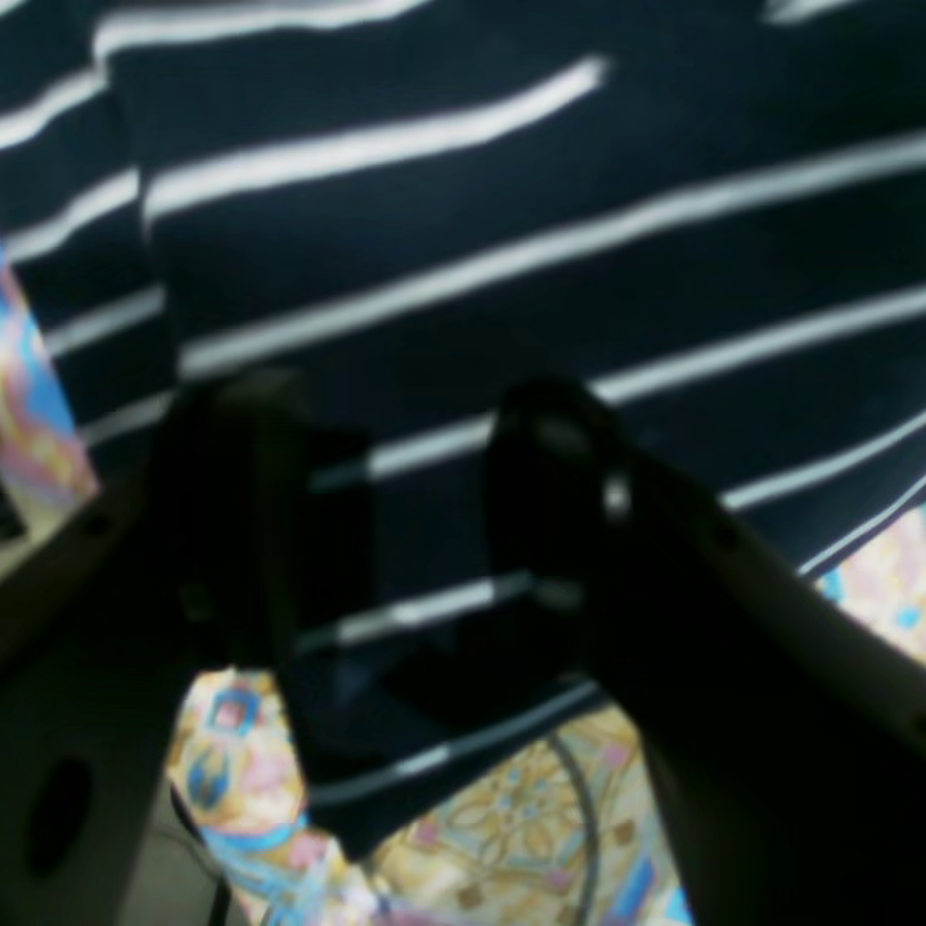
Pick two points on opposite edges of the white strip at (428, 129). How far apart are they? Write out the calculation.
True size ≈ 12.1 cm
Edge pixels: (145, 205), (602, 83)
Size in the image = √((602 - 145)² + (205 - 83)²) = 473 px
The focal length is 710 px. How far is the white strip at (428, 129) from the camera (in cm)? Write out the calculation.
Depth = focal length · true size / size in the image = 710 · 12.1 / 473 = 18.2 cm
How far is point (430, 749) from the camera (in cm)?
19.8
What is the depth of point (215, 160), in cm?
17.5
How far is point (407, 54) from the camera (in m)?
0.18
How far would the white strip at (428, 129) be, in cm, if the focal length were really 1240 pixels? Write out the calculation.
Depth = focal length · true size / size in the image = 1240 · 12.1 / 473 = 31.7 cm
